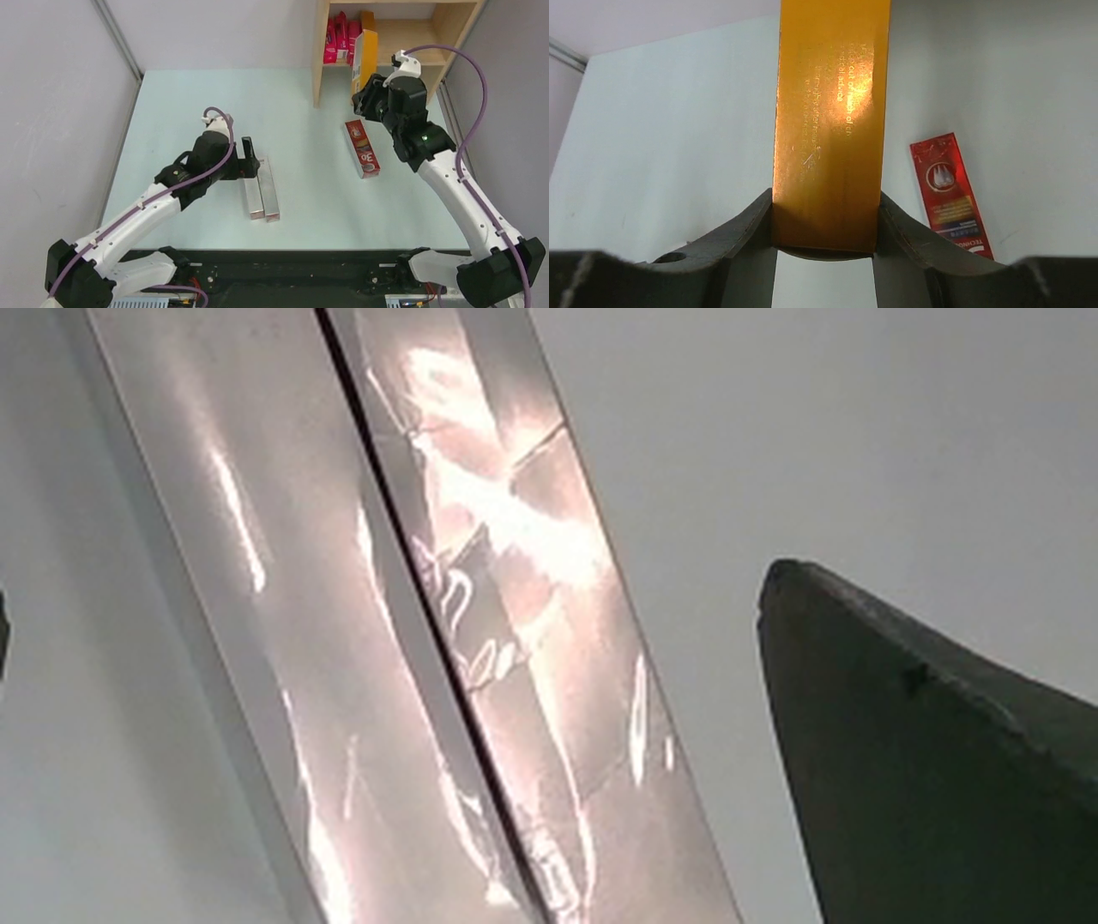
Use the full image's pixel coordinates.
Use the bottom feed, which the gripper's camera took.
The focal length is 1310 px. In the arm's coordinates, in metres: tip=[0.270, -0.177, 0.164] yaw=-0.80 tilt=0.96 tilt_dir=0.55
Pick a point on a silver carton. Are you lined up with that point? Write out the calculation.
Silver carton: at (215, 496)
Going straight down, the gripper lands at: (227, 559)
Error right in the picture ≈ -0.002 m
Error up in the picture ≈ 0.012 m
Picture right, in the arm's axes = (cos(yaw), sin(yaw)) = (cos(-0.80), sin(-0.80)) = (0.697, -0.717)
Picture up, in the arm's axes = (-sin(yaw), cos(yaw)) = (0.717, 0.697)
Move = error right × picture right + error up × picture up = -0.002 × (0.697, -0.717) + 0.012 × (0.717, 0.697) = (0.007, 0.010) m
Target = tip + move = (0.270, -0.177) + (0.007, 0.010) = (0.277, -0.167) m
Length of the move = √(0.007² + 0.010²) = 0.012 m
Lined up (within 0.02 m)? 0.012 < 0.02, so yes
